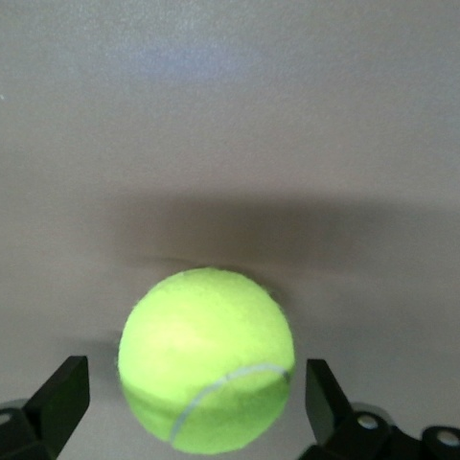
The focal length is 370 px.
### For the yellow-green tennis ball, what's the left/right correction for the gripper?
right by 0.5 cm

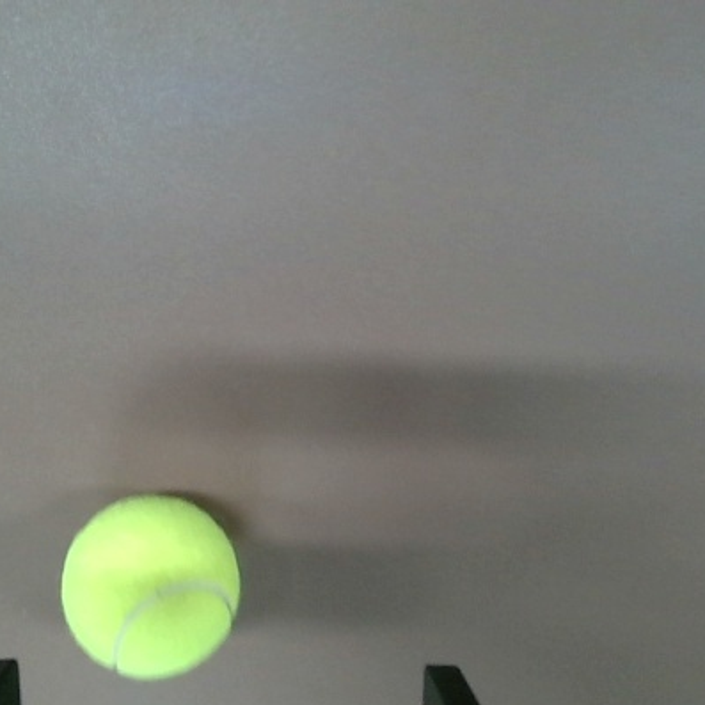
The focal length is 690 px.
### For the tennis ball, what's the left/right correction for the gripper?
(a) left by 2.9 cm
(b) right by 2.9 cm
a

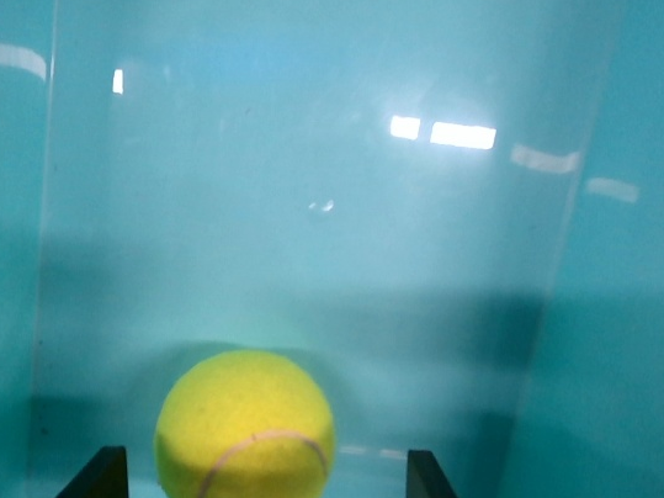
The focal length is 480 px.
### For the yellow-green tennis ball, what's the left/right correction for the gripper?
left by 0.8 cm

